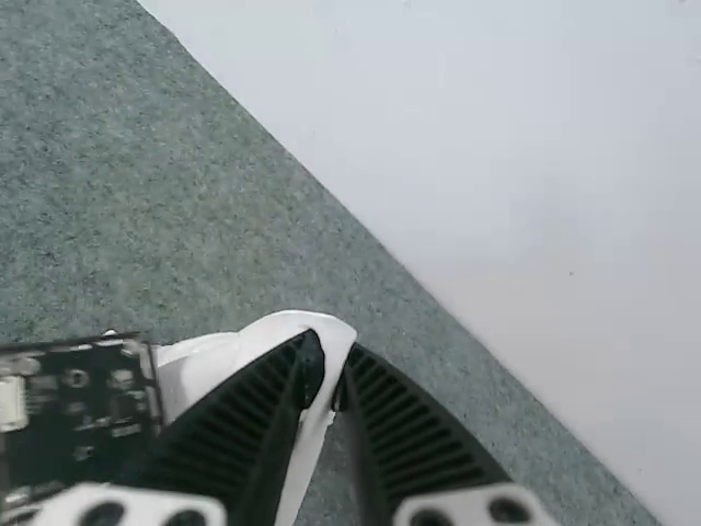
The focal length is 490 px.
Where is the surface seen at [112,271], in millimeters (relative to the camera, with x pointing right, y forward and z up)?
(-177, 353, -5)

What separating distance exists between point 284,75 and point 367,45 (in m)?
0.09

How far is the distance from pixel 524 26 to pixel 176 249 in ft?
0.96

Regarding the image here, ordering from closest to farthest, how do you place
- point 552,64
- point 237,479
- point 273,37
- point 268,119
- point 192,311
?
point 237,479 → point 552,64 → point 192,311 → point 273,37 → point 268,119

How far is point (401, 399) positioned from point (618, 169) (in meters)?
0.31

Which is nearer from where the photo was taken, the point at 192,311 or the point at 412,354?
the point at 192,311

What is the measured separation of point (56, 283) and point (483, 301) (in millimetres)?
351

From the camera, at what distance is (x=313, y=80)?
424 millimetres

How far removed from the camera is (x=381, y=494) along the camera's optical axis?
81 millimetres

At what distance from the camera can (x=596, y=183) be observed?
356 millimetres

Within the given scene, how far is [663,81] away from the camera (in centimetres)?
30.4

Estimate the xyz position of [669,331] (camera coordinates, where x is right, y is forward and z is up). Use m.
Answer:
(0.245, 0.394, -0.054)

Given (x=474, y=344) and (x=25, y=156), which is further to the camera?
(x=474, y=344)

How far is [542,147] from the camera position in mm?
361

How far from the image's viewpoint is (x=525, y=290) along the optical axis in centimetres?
44.1

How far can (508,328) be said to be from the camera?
1.558ft

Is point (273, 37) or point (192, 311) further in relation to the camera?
point (273, 37)

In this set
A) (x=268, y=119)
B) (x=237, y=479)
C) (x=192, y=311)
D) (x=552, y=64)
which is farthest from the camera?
(x=268, y=119)

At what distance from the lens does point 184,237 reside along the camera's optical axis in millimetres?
390

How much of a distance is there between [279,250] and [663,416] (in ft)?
1.23

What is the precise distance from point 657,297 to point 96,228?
16.70 inches

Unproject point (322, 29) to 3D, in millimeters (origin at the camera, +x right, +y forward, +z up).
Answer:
(-31, 396, 187)

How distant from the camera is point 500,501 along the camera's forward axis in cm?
7.6
